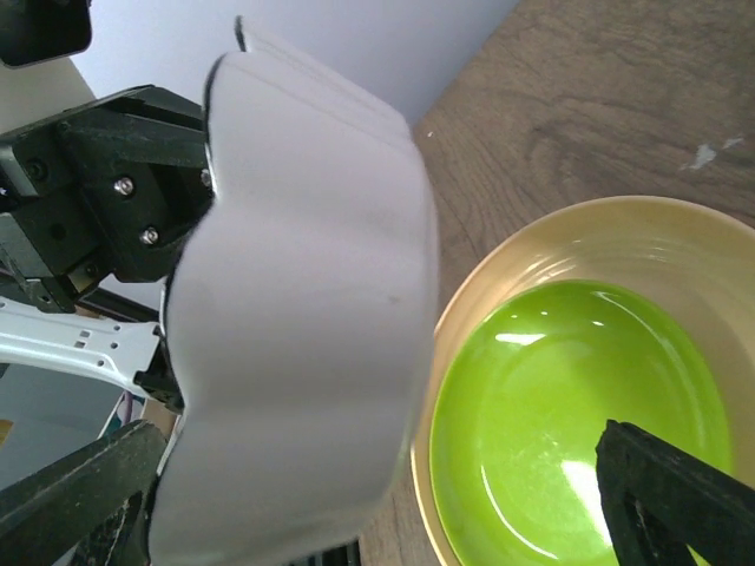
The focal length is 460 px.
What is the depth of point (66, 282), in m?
0.173
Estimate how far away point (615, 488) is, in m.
0.087
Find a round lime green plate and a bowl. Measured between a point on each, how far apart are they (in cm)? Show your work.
Round lime green plate: pixel (575, 354), depth: about 22.5 cm
Bowl: pixel (680, 254), depth: about 19.3 cm
Gap in the image plane: about 5.6 cm
Depth gap = 22.5 - 19.3 = 3.2 cm
Total distance = sqrt(gap in the image plane^2 + depth gap^2) = sqrt(5.6^2 + 3.2^2) = 6.4 cm
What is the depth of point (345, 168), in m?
0.086
